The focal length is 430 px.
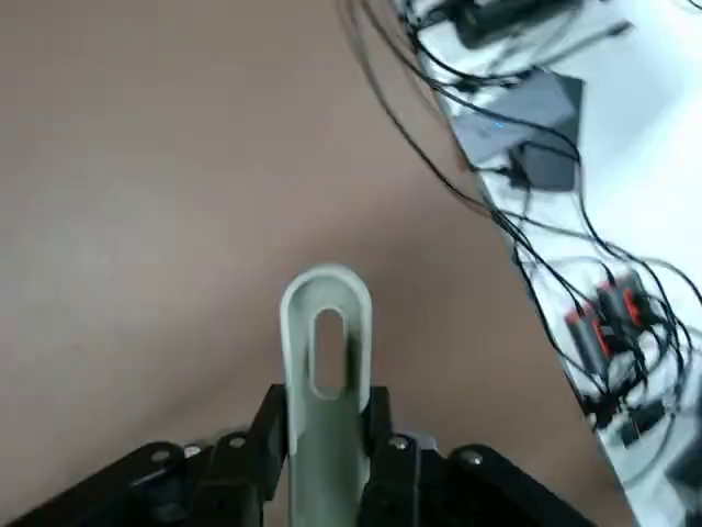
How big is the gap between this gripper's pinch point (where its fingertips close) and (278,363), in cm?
36.5

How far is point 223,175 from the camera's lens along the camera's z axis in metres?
0.48

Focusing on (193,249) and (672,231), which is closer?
(193,249)

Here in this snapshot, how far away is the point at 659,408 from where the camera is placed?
25.92 inches

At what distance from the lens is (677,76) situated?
2.111 feet

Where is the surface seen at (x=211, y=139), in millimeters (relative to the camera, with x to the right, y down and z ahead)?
(-159, -145, 475)

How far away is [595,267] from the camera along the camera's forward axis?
0.62m

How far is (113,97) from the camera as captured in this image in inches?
17.58

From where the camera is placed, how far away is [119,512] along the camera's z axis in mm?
91

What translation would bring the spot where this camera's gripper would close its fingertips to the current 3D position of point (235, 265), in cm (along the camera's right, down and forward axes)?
(-12.7, -5.6, 33.2)

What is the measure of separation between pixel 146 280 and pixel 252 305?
11.8 centimetres

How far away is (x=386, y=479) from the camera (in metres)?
0.09

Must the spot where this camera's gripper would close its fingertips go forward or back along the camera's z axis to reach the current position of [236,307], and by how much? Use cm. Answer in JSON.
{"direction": "forward", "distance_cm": 33.4}

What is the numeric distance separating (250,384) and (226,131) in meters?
0.29

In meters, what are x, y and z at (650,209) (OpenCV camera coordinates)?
(0.454, -0.092, 0.643)

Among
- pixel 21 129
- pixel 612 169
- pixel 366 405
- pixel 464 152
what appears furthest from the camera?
pixel 612 169

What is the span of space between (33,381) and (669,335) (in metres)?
0.81

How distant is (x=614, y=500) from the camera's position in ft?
2.15

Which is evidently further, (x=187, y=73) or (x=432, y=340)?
(x=432, y=340)

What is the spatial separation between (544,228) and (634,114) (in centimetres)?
23.0

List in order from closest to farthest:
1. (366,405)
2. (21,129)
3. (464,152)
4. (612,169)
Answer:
(366,405) → (21,129) → (464,152) → (612,169)

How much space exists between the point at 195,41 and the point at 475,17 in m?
0.33

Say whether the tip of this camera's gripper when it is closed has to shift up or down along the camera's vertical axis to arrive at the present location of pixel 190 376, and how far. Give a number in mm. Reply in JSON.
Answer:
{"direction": "down", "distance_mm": 70}

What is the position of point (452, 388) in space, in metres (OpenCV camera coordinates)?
(0.134, 0.159, 0.570)

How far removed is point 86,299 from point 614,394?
69.7 cm

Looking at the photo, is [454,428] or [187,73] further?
[454,428]

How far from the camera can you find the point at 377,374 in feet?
1.78
